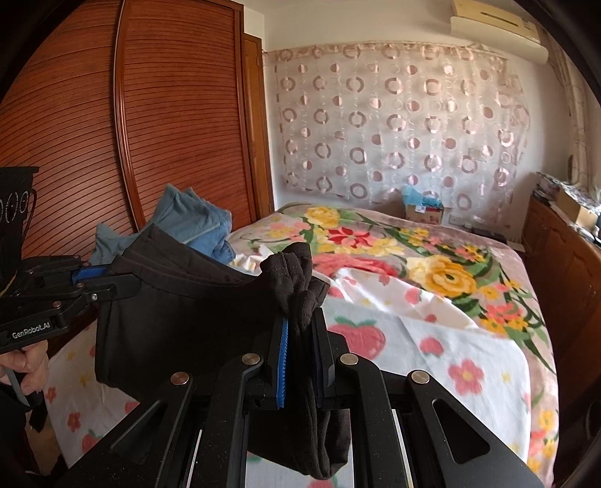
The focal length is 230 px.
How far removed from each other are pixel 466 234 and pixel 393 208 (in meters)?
0.88

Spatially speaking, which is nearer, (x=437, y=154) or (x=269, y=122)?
(x=437, y=154)

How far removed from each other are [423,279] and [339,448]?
87.9 cm

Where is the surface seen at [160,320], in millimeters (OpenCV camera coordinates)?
(-106, 48, 152)

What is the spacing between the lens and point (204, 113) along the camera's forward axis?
90.1 cm

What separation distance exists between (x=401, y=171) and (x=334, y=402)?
202.4 centimetres

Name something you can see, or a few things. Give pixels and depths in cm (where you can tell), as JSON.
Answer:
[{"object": "wooden wardrobe", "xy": [113, 131]}, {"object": "floral sheet", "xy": [432, 338], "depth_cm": 27.9}]

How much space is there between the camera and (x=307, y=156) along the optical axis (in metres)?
2.06

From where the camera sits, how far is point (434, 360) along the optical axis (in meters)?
0.25

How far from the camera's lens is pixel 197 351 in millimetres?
149

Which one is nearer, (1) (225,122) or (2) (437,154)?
(1) (225,122)

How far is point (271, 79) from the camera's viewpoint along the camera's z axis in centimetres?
177.7

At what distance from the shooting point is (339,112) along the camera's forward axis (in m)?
1.71

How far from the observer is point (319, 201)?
223.5 cm

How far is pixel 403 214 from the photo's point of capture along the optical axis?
72.05 inches

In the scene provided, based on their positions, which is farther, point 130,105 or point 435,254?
point 435,254

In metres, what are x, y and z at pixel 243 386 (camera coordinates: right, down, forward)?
(-0.017, 0.040, 0.063)

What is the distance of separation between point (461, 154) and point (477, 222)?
587 millimetres
